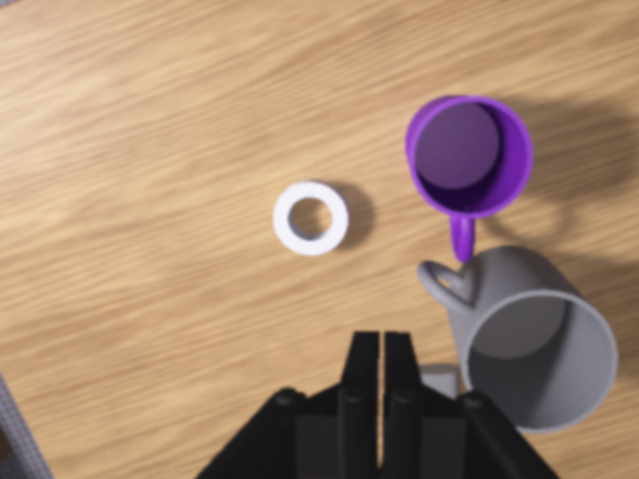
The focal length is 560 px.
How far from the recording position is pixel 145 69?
39.7cm

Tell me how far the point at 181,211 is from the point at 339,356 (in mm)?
160

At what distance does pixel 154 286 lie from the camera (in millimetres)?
439

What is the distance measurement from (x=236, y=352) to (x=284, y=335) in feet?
0.130

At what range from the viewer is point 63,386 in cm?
47.0

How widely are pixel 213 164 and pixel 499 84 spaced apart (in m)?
0.210

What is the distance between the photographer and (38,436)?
1.588ft

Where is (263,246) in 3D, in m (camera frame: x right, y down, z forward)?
(-0.041, 0.004, 0.420)

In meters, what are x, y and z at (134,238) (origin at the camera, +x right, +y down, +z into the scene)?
(-0.135, -0.002, 0.431)

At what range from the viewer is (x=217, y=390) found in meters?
0.455

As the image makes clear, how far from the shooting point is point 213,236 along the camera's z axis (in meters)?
0.423

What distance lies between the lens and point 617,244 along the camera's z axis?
1.270ft

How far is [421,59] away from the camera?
0.371 metres
